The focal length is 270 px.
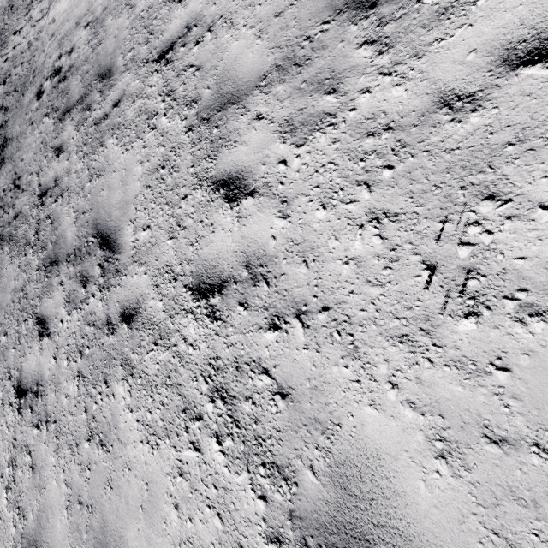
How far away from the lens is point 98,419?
3.27 metres

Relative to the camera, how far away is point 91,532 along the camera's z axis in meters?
2.93

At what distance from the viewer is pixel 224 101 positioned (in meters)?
3.18

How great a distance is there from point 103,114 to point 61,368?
463 centimetres

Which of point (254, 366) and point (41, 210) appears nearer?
point (254, 366)

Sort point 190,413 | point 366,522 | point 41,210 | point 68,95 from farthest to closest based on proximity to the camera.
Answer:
point 68,95 > point 41,210 > point 190,413 > point 366,522

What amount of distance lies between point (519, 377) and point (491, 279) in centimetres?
51

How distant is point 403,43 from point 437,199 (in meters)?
1.28

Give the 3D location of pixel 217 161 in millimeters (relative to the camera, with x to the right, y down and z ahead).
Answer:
(-627, -1239, 3016)

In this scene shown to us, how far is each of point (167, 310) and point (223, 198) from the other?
4.44 ft

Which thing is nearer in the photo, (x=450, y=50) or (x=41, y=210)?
(x=450, y=50)

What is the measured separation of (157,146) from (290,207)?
2.60 meters

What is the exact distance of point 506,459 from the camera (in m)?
1.36

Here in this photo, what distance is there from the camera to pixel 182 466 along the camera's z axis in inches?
96.5

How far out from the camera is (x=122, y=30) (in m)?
5.70

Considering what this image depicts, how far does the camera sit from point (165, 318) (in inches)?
117

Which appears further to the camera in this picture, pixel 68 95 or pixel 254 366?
pixel 68 95

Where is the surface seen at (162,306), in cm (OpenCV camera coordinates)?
(-124, 36, 305)

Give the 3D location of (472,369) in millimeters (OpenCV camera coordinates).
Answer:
(1083, 522, 1497)

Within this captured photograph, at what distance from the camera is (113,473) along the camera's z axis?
2.94m

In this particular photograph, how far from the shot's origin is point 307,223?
7.34ft

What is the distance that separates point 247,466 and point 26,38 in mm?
23853

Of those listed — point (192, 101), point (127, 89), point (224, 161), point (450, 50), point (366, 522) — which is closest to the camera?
point (366, 522)
